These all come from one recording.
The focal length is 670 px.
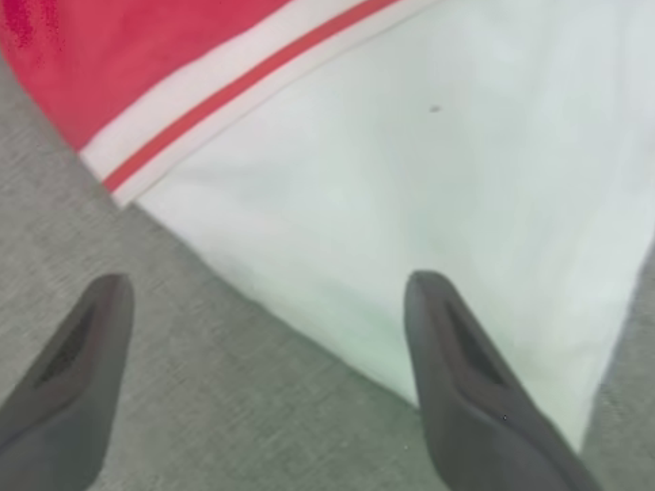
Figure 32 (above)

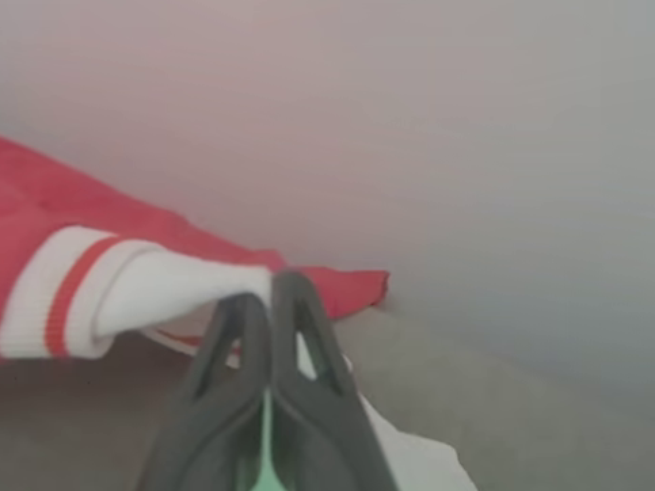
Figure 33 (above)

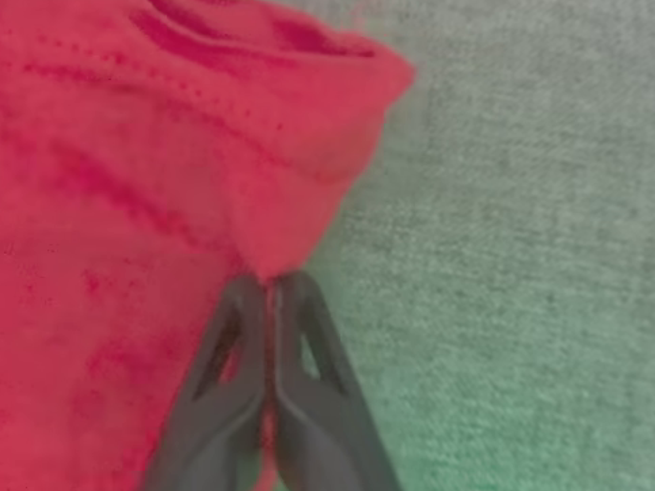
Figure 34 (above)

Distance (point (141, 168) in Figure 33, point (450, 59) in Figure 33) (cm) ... 23
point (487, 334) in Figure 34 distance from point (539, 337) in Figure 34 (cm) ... 1
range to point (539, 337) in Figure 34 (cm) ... 14
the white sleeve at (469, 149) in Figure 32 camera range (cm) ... 17
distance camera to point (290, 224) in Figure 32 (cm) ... 17
